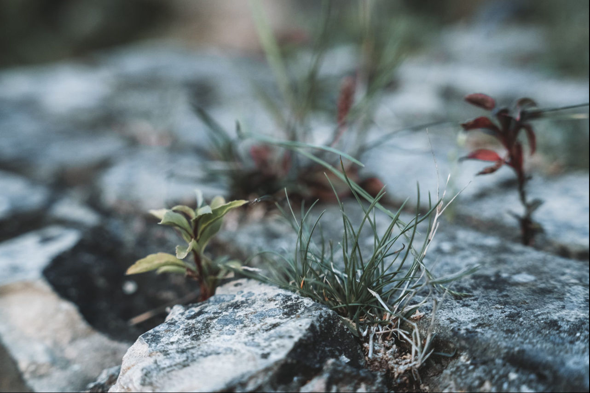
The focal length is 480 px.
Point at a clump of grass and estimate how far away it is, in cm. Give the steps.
Position in the image: (367, 273)
Opposite edges: (288, 199), (431, 335)
Span in the image = √((431 - 288)² + (335 - 199)²) = 197 px
Actual span ≈ 9.1 cm
Distance from the camera = focal length · actual span / span in the image = 480 · 9.1 / 197 = 22.2 cm
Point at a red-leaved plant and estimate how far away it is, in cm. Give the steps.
Position in the image: (511, 147)
Opposite edges: (490, 96), (531, 244)
Span in the image = √((531 - 490)² + (244 - 96)²) = 154 px
Actual span ≈ 8.0 cm
Distance from the camera = focal length · actual span / span in the image = 480 · 8.0 / 154 = 24.9 cm
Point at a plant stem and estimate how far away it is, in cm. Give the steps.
Position in the image: (527, 213)
Opposite edges: (520, 170), (529, 245)
Span in the image = √((529 - 520)² + (245 - 170)²) = 76 px
Actual span ≈ 4.2 cm
Distance from the camera = focal length · actual span / span in the image = 480 · 4.2 / 76 = 26.5 cm
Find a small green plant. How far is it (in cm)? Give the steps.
Position in the image: (194, 245)
Opposite edges: (178, 273), (216, 197)
Span in the image = √((216 - 178)² + (273 - 197)²) = 85 px
Actual span ≈ 4.2 cm
Distance from the camera = focal length · actual span / span in the image = 480 · 4.2 / 85 = 23.7 cm
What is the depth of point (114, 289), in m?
0.29
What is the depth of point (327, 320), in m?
0.21
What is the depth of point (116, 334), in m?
0.26
